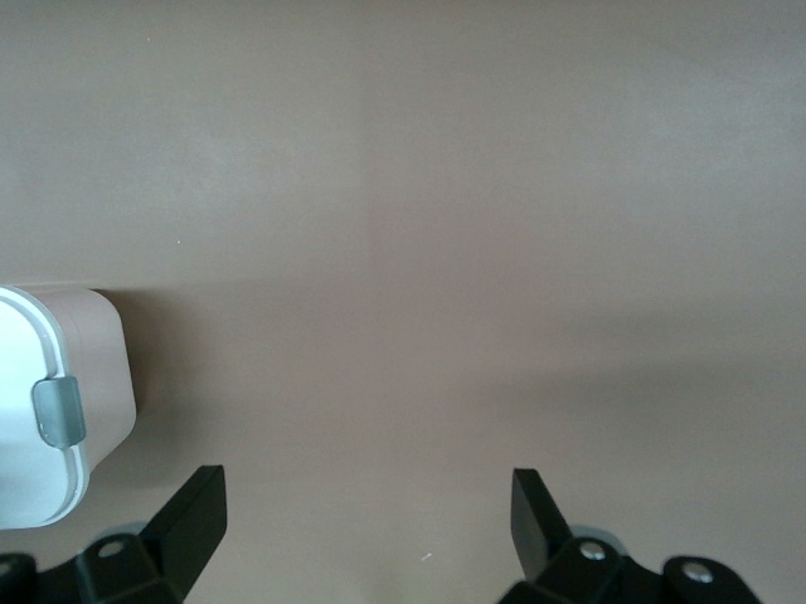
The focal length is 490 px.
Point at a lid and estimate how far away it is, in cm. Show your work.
Location: (43, 462)
Edge pixels: (44, 307), (44, 524)
Span in pixels = 524 - 307 = 217 px
Physical span ≈ 20.5 cm
Depth = focal length × physical span / span in pixels = 490 × 20.5 / 217 = 46.3 cm
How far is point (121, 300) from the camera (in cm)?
57.4
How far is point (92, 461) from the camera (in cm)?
47.9
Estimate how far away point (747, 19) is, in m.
0.498
